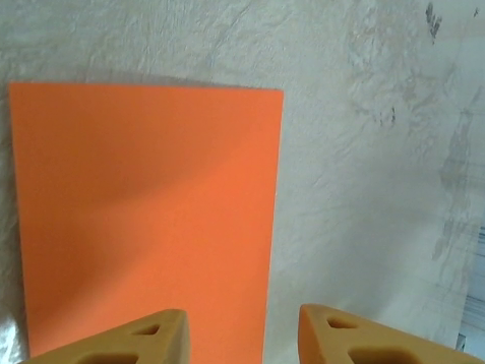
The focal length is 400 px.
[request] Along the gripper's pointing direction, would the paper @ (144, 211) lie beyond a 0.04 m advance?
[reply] No.
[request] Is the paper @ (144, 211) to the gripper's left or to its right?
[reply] left
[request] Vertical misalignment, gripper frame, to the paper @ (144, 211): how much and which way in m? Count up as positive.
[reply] +0.013
